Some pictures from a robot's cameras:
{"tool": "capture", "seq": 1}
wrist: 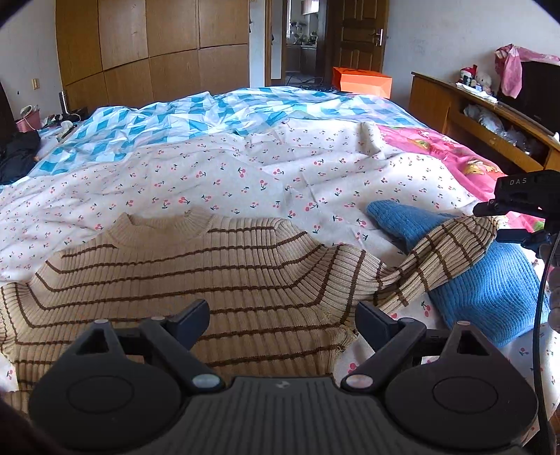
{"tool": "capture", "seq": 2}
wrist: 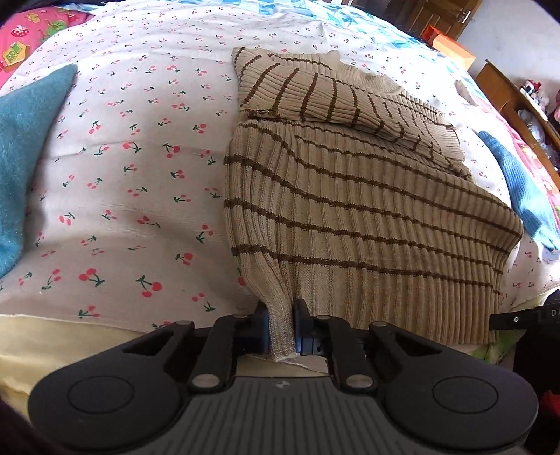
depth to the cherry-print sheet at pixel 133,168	17.2 centimetres
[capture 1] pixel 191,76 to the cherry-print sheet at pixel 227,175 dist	192.0 centimetres
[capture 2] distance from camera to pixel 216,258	16.8 centimetres
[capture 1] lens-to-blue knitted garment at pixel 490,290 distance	22.5 centimetres
